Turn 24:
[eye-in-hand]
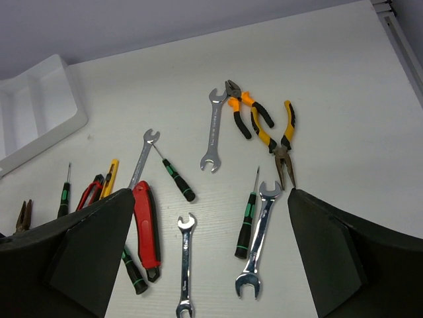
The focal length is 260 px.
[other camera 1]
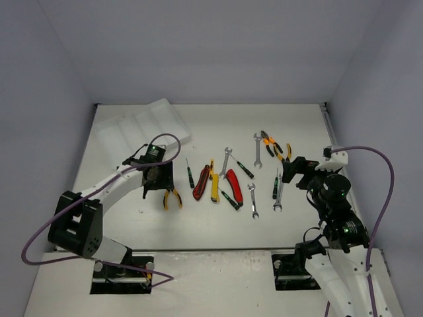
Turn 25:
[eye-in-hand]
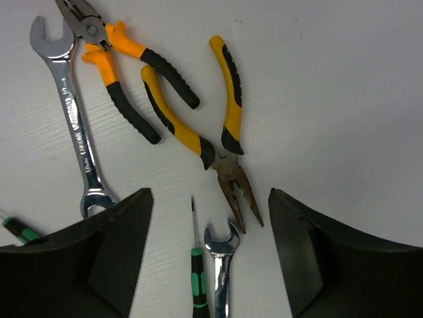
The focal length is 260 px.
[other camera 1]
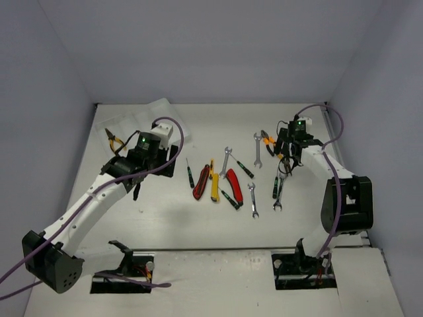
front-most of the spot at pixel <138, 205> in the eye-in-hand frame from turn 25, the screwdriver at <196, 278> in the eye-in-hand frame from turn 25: the spot at pixel <138, 205> in the eye-in-hand frame from turn 25
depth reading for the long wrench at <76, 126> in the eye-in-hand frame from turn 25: 224 mm
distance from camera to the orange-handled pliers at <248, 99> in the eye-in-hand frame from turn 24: 481 mm
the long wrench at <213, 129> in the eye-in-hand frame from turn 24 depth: 481 mm
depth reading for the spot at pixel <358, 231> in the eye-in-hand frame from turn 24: 81 mm
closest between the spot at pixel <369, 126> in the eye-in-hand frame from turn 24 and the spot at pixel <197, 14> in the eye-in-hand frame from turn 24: the spot at pixel <369, 126> in the eye-in-hand frame from turn 24
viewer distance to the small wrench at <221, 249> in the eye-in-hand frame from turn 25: 231 mm
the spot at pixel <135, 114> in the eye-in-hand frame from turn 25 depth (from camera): 215 mm
